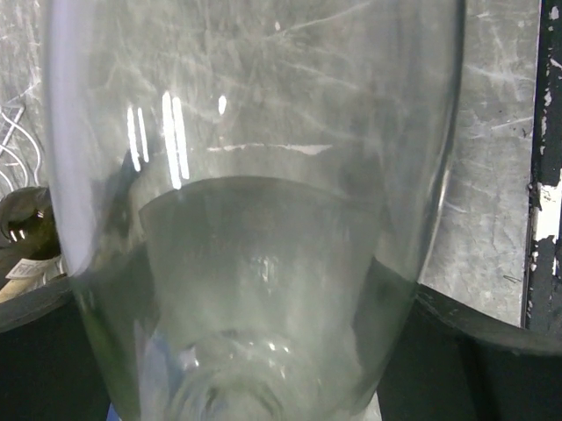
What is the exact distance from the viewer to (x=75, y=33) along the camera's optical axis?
317mm

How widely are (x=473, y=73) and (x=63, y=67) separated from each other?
0.333 metres

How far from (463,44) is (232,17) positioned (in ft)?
0.477

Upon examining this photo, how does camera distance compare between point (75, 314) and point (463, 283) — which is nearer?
point (75, 314)

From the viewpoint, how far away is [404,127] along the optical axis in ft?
0.736

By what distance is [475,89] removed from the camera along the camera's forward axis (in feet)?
0.668

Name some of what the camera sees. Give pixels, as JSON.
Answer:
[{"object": "clear wine bottle", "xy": [255, 175]}]

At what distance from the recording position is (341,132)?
24.0 cm

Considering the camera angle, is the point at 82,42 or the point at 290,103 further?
the point at 82,42

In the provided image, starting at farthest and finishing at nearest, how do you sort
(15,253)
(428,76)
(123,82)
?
(15,253)
(123,82)
(428,76)

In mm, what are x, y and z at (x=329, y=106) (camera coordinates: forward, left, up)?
(238, -30, 65)

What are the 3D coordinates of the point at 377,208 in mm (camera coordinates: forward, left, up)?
(236, -59, 1)

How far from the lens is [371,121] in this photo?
231 millimetres

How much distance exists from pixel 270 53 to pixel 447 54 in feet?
0.346

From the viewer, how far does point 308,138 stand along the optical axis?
250 mm

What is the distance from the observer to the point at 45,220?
34.1cm

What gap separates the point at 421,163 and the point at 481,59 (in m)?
0.061

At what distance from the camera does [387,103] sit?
0.225 meters
